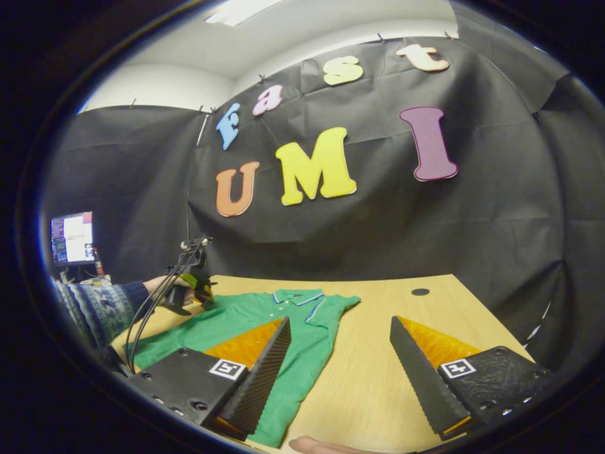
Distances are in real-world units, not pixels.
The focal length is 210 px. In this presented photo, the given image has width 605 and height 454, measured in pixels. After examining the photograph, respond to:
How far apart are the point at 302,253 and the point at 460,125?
0.830 m

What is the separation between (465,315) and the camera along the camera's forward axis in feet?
0.923

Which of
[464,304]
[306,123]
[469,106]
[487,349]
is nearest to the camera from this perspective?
[487,349]

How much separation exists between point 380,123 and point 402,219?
41.4 cm

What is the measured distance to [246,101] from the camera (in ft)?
3.501

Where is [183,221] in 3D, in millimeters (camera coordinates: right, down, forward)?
(-799, -46, 1172)

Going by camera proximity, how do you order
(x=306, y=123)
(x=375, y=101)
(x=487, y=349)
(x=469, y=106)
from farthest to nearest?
(x=306, y=123)
(x=375, y=101)
(x=469, y=106)
(x=487, y=349)

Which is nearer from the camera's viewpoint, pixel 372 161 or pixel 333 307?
pixel 333 307

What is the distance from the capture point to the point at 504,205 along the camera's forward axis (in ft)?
1.237

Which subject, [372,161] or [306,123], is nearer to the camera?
[372,161]

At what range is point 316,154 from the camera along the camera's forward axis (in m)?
0.766

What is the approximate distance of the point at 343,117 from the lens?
69.6 cm

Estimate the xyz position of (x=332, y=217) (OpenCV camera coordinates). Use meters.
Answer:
(0.110, -0.041, 0.737)

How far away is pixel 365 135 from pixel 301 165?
0.294m

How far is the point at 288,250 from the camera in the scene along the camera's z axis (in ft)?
2.791

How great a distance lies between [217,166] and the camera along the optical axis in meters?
1.132

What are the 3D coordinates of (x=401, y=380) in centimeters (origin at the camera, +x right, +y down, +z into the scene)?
(12.6, 25.0, 17.8)

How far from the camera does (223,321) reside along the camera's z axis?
457mm

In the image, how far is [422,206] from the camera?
570 mm

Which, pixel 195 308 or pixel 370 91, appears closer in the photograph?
pixel 195 308

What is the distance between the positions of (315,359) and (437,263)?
543mm

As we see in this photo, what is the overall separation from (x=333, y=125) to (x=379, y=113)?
193mm

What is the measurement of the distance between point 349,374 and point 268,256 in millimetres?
723
